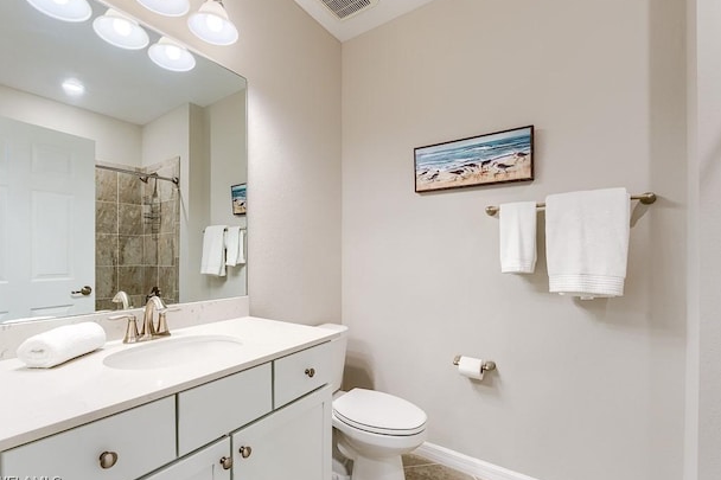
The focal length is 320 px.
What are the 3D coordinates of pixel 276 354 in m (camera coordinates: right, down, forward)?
(-0.26, 0.36, 1.01)

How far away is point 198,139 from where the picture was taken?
4.76ft

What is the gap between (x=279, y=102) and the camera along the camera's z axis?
178 cm

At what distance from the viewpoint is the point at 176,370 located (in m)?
0.85

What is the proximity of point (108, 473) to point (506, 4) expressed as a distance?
7.61ft

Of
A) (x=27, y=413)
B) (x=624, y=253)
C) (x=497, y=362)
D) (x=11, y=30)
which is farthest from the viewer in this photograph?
(x=497, y=362)

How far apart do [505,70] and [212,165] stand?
1.53 metres

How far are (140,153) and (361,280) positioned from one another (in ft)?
4.46

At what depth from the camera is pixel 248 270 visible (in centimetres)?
159

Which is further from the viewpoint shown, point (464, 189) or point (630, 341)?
point (464, 189)

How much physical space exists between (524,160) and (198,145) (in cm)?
152

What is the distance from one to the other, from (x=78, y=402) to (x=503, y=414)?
1703mm

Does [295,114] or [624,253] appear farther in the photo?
[295,114]

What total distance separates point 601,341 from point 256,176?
177 cm

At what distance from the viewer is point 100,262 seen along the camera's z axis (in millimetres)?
1130

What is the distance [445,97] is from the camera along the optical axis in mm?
1830

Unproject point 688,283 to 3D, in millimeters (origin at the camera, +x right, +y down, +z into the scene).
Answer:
(1268, 170, 1249)

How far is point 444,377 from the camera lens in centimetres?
179

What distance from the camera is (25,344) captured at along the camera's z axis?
2.73ft

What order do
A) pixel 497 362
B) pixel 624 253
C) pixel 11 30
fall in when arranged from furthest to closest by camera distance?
pixel 497 362 → pixel 624 253 → pixel 11 30

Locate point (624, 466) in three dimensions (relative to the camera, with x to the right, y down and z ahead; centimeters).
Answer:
(111, 96, 135)

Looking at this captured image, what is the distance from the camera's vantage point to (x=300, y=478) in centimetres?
109

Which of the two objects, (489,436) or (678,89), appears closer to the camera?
(678,89)
